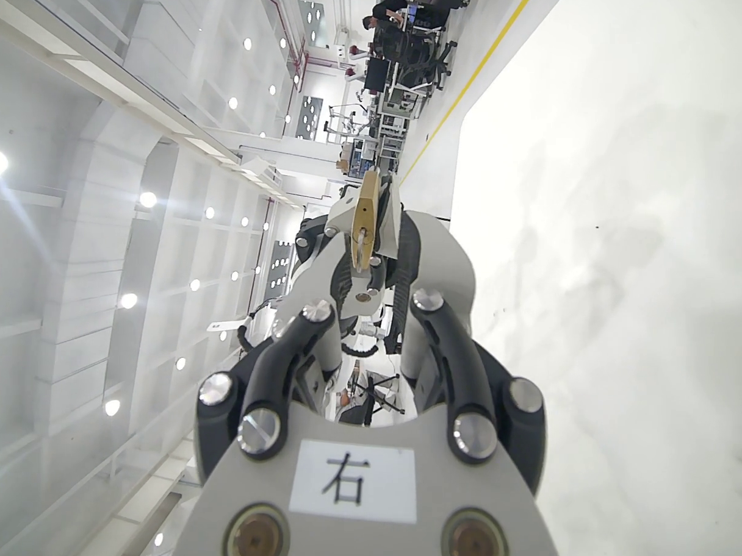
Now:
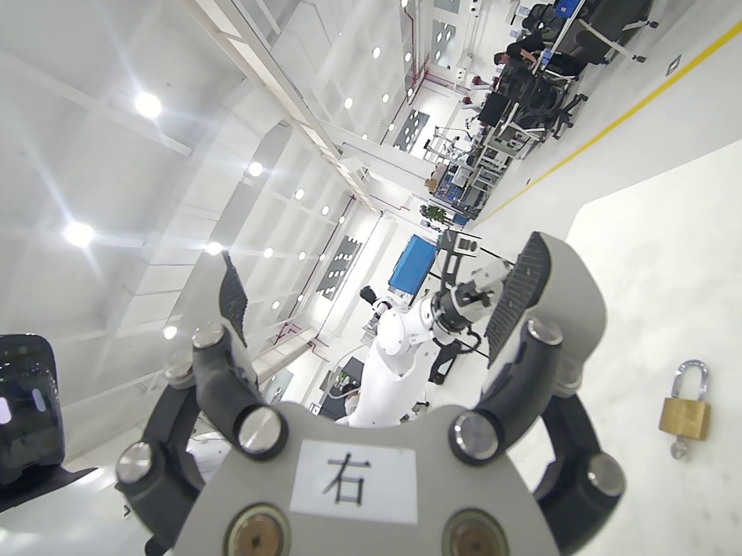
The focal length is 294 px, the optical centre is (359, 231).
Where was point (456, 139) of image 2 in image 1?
[353, 114]
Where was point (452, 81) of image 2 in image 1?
[335, 60]
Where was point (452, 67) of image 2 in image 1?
[331, 46]
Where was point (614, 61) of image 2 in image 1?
[471, 1]
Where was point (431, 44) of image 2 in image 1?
[302, 26]
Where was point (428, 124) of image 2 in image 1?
[323, 107]
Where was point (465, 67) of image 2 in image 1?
[343, 44]
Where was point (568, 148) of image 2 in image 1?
[451, 96]
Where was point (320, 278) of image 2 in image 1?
[262, 292]
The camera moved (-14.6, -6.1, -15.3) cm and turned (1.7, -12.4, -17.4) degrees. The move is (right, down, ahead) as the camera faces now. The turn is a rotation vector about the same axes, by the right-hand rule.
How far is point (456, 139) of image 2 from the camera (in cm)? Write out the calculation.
In image 1: (353, 114)
Lens distortion: small
With the camera's turn undone = (353, 114) rotated by (-1.7, 12.4, 17.4) degrees = (451, 134)
Disparity in x = 451 - 456 = -5 px, too small to triangulate
Depth ≈ 651.4 cm
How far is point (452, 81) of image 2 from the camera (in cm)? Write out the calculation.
In image 1: (335, 60)
Lens distortion: small
With the camera's turn undone = (335, 60) rotated by (-1.7, 12.4, 17.4) degrees = (449, 78)
Disparity in x = 449 - 452 = -3 px, too small to triangulate
Depth ≈ 722.1 cm
